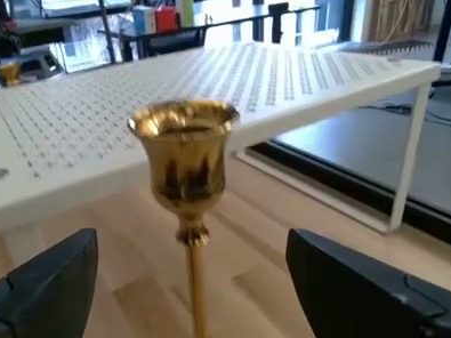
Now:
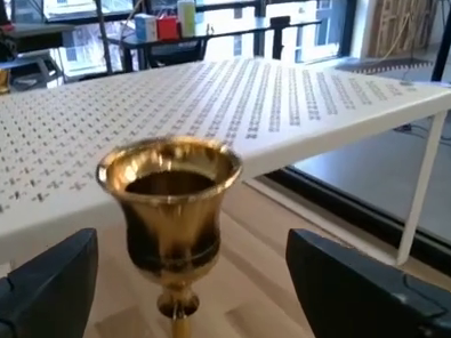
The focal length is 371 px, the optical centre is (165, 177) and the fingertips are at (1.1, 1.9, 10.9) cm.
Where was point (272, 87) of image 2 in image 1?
[269, 68]
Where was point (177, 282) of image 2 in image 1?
[191, 211]
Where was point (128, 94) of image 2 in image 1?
[135, 79]
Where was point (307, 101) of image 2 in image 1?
[301, 78]
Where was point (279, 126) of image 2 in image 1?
[275, 100]
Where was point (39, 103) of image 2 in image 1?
[54, 90]
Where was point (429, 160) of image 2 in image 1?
[416, 132]
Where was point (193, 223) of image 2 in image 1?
[203, 157]
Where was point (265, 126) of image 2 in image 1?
[262, 101]
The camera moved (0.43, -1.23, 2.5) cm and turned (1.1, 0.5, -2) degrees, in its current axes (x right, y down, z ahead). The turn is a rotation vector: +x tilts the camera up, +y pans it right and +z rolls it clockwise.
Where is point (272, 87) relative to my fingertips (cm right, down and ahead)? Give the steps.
Match in image 1: (269, 68)
Lens distortion: small
Corrected for the turn = (269, 68) rotated by (-1.1, -0.5, 2) degrees = (269, 80)
Disparity in y = 80 − 87 = -7 px, too small to triangulate
Depth by eye ≈ 28.9 cm
Right of the camera = (x − centre x) × depth ÷ focal length = (272 − 165) × 28.9 ÷ 371 = 8.3 cm
Down from the camera = (y − centre y) × depth ÷ focal length = (87 − 177) × 28.9 ÷ 371 = -7.0 cm
Offset = (right, down, depth) − fingertips = (8.3, -7.0, 28.9) − (1.1, 1.9, 10.9) = (7.2, -8.9, 18.0) cm
Would the fingertips close on that exact spot? no
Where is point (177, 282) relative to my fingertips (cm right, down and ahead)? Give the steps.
Match in image 1: (191, 211)
Lens distortion: small
Corrected for the turn = (191, 211) rotated by (-1.1, -0.5, 2) degrees = (186, 219)
Disparity in y = 219 − 282 = -63 px
Pixels from centre = 219 − 177 = 42 px
Depth = (focal length × move down − pixels from centre × move ahead) ÷ disparity = (371 × (-1.23) − 42 × 2.5) ÷ (-63) = (-456.33 − 105) ÷ (-63) = -561.33 ÷ (-63) = 8.9 cm
Right of the camera = (x − centre x) × depth ÷ focal length = (177 − 165) × 8.9 ÷ 371 = 0.3 cm
Down from the camera = (y − centre y) × depth ÷ focal length = (282 − 177) × 8.9 ÷ 371 = 2.5 cm
Offset = (right, down, depth) − fingertips = (0.3, 2.5, 8.9) − (1.1, 1.9, 10.9) = (-0.8, 0.6, -2.0) cm
Would the fingertips close on that exact spot? yes
